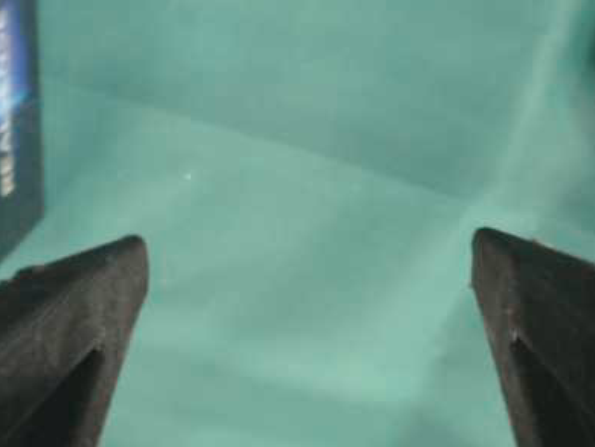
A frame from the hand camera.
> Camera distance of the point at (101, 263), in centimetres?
13.9 cm from the camera.
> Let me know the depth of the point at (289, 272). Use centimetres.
That's 49.8 cm.
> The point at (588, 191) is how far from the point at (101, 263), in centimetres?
roughly 36.7 cm
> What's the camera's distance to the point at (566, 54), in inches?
Estimated at 17.6 in.
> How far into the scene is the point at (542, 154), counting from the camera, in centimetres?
About 46.3 cm.
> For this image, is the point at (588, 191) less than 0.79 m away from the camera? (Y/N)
Y
